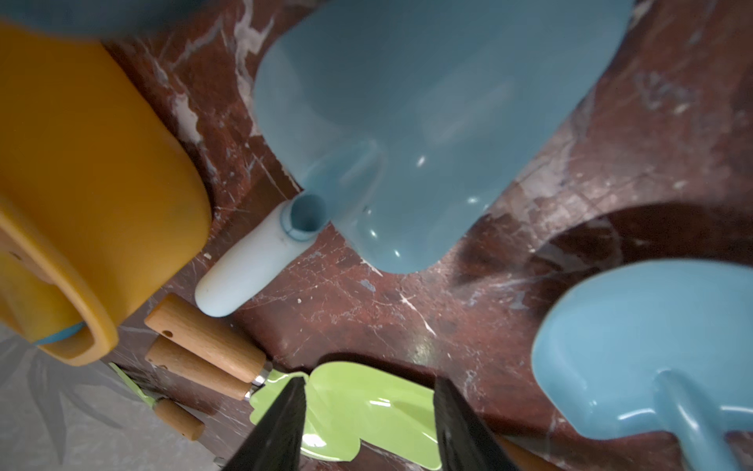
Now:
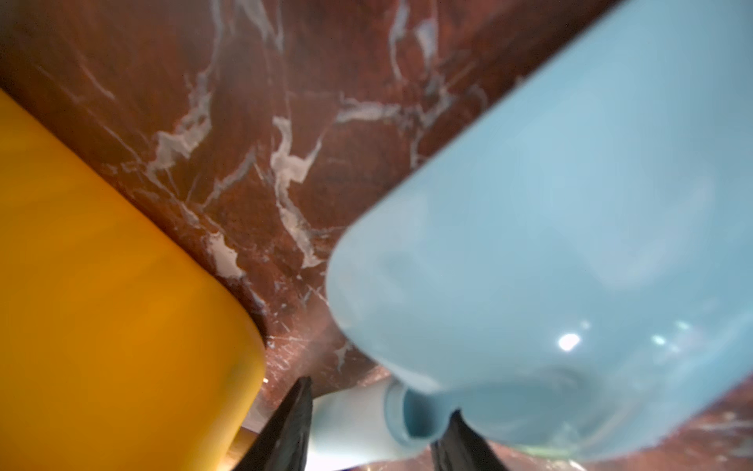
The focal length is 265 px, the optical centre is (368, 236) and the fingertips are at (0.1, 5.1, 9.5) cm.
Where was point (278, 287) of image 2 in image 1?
[229, 154]
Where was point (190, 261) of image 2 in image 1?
[155, 116]
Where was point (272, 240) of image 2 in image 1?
[229, 106]
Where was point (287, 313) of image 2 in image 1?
[234, 182]
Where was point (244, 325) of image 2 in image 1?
[196, 181]
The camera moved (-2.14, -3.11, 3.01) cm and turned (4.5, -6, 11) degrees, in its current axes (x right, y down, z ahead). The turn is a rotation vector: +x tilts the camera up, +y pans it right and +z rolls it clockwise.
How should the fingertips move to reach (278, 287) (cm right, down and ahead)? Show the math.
In image 1: (229, 154)
Lens distortion: small, but non-square pixels can throw off triangulation
Estimated depth ≈ 9.9 cm
Right of the camera = (x - centre x) · depth / focal length = (278 - 368) · 9.9 / 265 = -3.4 cm
Down from the camera = (y - centre y) · depth / focal length = (287 - 236) · 9.9 / 265 = 1.9 cm
From the fingertips = (right, down, depth) - fingertips = (-3.4, 1.9, 9.9) - (0.1, 5.1, 9.5) = (-3.5, -3.2, 0.4) cm
Between the fingers? no
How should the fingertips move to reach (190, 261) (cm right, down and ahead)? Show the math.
In image 1: (155, 116)
Lens distortion: small, but non-square pixels can throw off triangulation
Estimated depth ≈ 10.0 cm
Right of the camera = (x - centre x) · depth / focal length = (190 - 368) · 10.0 / 265 = -6.7 cm
Down from the camera = (y - centre y) · depth / focal length = (261 - 236) · 10.0 / 265 = 0.9 cm
From the fingertips = (right, down, depth) - fingertips = (-6.7, 0.9, 10.0) - (0.1, 5.1, 9.5) = (-6.8, -4.2, 0.5) cm
Between the fingers? no
